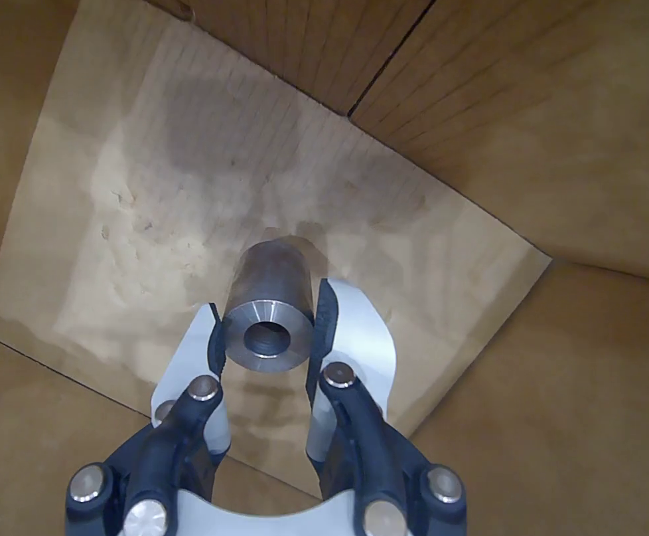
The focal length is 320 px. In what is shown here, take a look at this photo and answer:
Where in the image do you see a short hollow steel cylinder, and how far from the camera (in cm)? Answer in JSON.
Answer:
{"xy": [271, 318], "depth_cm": 11.1}

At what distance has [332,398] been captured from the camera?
0.271 feet

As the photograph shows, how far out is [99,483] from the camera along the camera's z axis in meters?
0.06

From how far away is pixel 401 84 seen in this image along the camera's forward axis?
118 millimetres

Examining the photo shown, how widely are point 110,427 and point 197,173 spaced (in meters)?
0.16

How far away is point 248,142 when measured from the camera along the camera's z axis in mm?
167

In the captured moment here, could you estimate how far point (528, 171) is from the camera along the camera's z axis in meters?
0.13

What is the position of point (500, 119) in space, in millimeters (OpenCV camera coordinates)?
(56, -47, 110)

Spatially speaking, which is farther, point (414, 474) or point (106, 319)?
point (106, 319)

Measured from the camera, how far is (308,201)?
177mm

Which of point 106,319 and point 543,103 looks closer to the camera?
point 543,103

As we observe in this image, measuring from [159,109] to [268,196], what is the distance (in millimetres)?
72

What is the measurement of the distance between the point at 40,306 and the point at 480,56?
0.24m

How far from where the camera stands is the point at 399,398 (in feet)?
0.68

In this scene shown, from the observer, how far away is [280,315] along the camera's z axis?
111mm

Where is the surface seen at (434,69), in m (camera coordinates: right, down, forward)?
(0.033, -0.059, 0.102)

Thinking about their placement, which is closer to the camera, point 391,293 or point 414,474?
point 414,474

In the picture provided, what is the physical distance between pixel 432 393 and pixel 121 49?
264 millimetres
